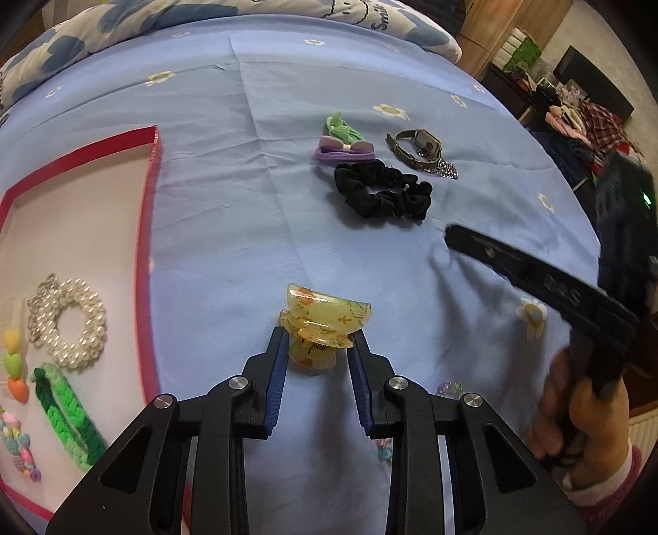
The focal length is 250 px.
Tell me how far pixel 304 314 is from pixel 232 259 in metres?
0.063

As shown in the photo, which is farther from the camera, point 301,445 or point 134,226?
point 134,226

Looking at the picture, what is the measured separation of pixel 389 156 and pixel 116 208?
254mm

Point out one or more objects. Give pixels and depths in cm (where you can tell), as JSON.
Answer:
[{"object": "glass bead bracelet", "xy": [450, 388]}, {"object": "green braided band", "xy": [65, 416]}, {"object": "purple hair tie", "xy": [343, 150]}, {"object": "green hair tie", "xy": [341, 129]}, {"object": "pearl bracelet", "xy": [68, 321]}, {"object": "red-rimmed tray", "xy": [150, 205], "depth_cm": 14.4}]

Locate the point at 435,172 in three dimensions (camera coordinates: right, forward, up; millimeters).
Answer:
(129, 241, 108)

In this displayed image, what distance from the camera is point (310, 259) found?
6.24 inches

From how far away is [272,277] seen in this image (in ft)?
0.483

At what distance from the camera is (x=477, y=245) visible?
0.145m

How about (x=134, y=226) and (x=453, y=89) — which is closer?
(x=134, y=226)

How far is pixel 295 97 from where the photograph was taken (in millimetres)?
243

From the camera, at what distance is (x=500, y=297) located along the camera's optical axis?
17.7 cm

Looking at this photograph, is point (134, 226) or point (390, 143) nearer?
point (134, 226)

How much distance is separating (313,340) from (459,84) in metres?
0.793

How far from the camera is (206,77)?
238 millimetres

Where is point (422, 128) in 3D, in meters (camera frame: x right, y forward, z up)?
(0.141, 0.282, 0.192)

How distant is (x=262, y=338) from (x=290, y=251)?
0.188 feet

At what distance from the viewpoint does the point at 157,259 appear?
136 mm

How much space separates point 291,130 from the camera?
0.213 m
